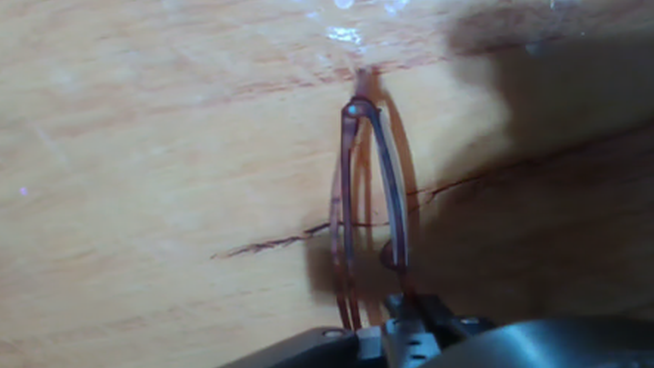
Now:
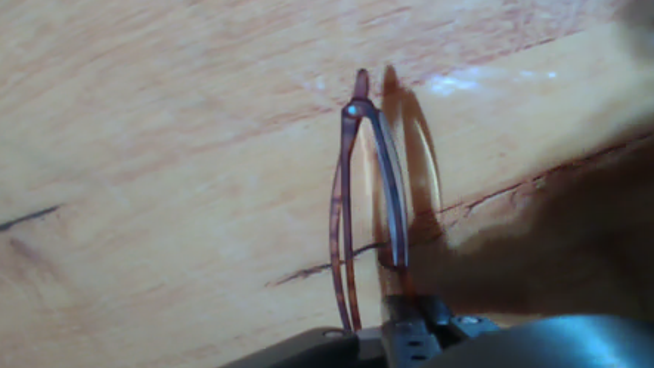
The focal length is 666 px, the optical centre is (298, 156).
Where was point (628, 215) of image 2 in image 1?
[578, 212]
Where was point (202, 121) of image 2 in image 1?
[169, 81]
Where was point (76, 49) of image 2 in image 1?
out of view
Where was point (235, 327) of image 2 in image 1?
[171, 300]
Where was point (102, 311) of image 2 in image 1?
[15, 276]
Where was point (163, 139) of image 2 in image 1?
[119, 95]
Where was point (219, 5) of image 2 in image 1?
out of view
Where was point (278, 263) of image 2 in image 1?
[229, 236]
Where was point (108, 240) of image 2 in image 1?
[36, 198]
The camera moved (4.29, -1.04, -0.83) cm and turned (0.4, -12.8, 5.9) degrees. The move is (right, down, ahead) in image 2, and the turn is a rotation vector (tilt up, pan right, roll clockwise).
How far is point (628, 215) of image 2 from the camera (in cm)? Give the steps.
In image 1: (578, 212)
Lens distortion: small
Without the rotation = (578, 212) rotated by (-0.4, 12.8, -5.9) degrees = (780, 183)
Shift in x = 780 - 628 = 152 px
Pixels from centre = 780 - 298 = 482 px
Depth = (focal length * move right - pixels from centre * move ahead) / shift = (666 * 4.29 - 482 * (-0.83)) / 152 = (2857.14 - (-400.06)) / 152 = 3257.2 / 152 = 21.4 cm
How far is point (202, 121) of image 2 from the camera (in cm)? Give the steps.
In image 1: (169, 81)
Lens distortion: small
Without the rotation = (169, 81) rotated by (-0.4, 12.8, -5.9) degrees = (313, 93)
Shift in x = 313 - 202 = 111 px
Pixels from centre = 313 - 298 = 15 px
Depth = (focal length * move right - pixels from centre * move ahead) / shift = (666 * 4.29 - 15 * (-0.83)) / 111 = (2857.14 - (-12.45)) / 111 = 2869.59 / 111 = 25.9 cm
